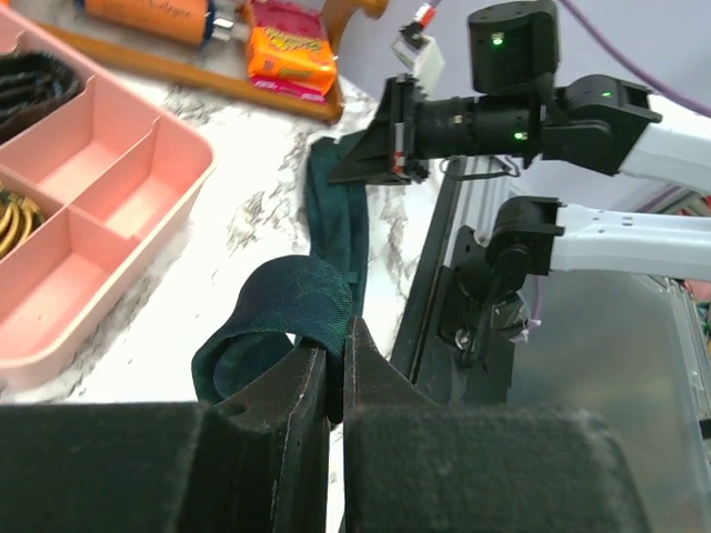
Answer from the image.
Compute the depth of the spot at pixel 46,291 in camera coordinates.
33.2 centimetres.

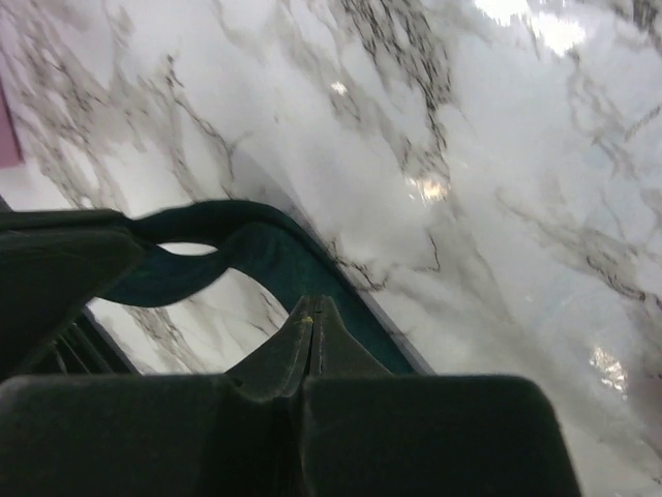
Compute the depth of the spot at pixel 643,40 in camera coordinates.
10.9 centimetres.

